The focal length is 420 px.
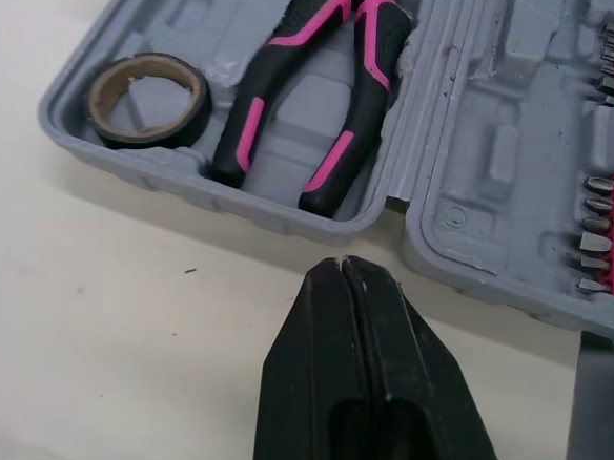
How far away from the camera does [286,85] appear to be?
0.158 m

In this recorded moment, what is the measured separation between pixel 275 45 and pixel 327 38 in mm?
27

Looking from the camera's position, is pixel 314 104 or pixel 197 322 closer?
pixel 197 322

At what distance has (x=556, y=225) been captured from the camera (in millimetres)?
144

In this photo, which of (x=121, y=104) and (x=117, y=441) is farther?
(x=121, y=104)

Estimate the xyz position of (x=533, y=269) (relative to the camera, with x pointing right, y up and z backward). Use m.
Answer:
(0.075, -0.013, -0.136)

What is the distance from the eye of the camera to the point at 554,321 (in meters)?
0.132

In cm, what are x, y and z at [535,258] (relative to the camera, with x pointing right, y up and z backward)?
(7.6, -1.0, -13.8)

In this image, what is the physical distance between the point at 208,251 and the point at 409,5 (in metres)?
0.131

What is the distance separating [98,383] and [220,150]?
82 millimetres

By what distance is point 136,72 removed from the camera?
153 millimetres

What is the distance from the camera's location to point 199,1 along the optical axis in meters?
0.170

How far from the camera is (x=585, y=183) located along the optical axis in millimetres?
147

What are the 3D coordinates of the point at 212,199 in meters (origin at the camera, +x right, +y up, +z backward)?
(-0.031, 0.010, -0.135)

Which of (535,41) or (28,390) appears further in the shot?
(535,41)

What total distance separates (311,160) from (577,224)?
0.315 feet

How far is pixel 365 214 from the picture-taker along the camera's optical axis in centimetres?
12.8

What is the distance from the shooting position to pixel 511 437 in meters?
0.125

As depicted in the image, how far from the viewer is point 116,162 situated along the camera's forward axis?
0.438 ft

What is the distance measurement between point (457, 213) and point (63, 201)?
135 millimetres

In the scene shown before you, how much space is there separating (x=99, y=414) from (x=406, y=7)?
0.618 feet
